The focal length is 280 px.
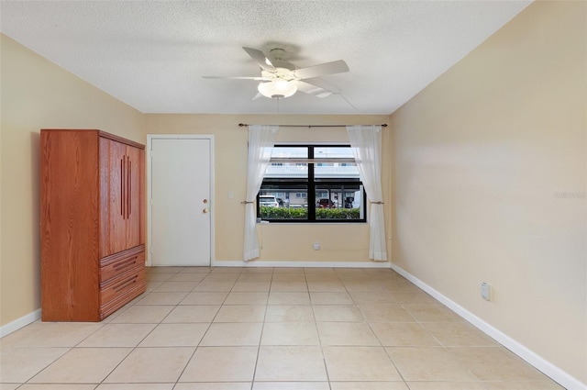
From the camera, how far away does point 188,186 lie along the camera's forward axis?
14.4 ft

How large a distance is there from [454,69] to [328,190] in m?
2.40

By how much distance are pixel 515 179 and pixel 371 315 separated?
5.42 feet

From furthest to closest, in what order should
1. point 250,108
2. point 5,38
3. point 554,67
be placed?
point 250,108 > point 5,38 > point 554,67

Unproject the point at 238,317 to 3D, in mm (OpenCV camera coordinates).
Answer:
(-512, 1144, 2596)

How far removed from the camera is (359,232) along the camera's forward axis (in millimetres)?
4418

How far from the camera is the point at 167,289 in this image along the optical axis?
3367 millimetres

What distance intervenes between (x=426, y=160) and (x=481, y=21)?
1517 mm

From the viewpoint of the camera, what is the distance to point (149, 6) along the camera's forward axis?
1.89 metres

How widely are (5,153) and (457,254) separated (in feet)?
13.3

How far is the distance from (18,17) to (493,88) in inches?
142

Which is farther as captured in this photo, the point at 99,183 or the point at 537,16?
the point at 99,183

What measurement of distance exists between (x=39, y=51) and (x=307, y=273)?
3.83 metres

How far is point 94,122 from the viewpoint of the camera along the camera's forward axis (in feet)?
10.8

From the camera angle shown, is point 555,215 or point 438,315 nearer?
point 555,215

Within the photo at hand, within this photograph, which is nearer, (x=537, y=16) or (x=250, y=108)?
(x=537, y=16)

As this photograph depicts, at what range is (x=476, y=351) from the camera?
203 centimetres

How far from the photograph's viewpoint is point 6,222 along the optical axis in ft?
7.46

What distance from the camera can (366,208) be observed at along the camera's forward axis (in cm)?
451

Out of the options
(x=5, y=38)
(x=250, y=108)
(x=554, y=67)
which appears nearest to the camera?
(x=554, y=67)

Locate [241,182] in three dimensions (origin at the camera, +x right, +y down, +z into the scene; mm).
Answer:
(-819, -203, 4375)

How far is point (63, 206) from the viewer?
8.15 feet

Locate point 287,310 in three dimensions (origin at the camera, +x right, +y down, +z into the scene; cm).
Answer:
(-6, 114, 274)
